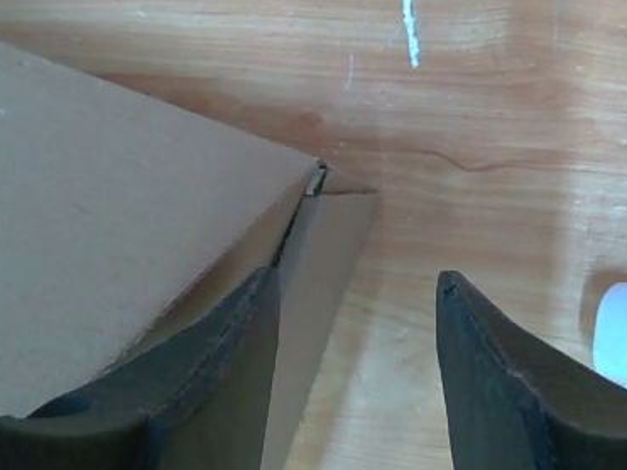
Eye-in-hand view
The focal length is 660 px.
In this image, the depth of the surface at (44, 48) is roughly 0.275 metres.
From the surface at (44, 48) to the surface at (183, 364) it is 0.225 metres.
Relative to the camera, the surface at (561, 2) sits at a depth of 0.206 metres.
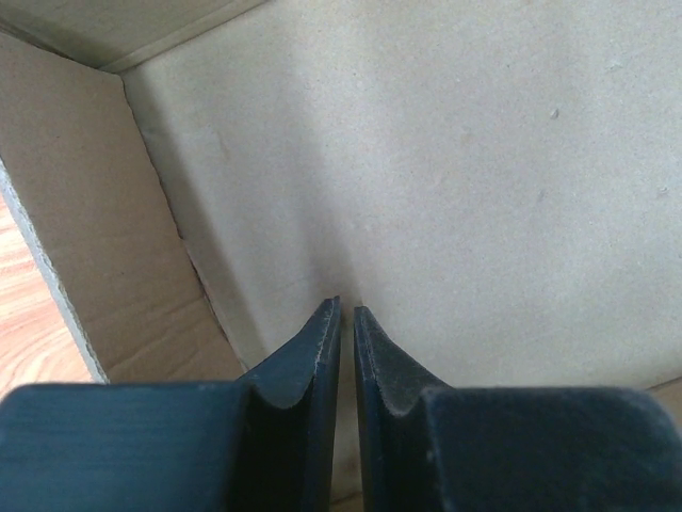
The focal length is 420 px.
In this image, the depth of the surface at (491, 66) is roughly 0.136 metres.
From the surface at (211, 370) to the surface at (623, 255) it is 0.147 metres.
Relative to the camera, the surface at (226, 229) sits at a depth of 0.146 metres.
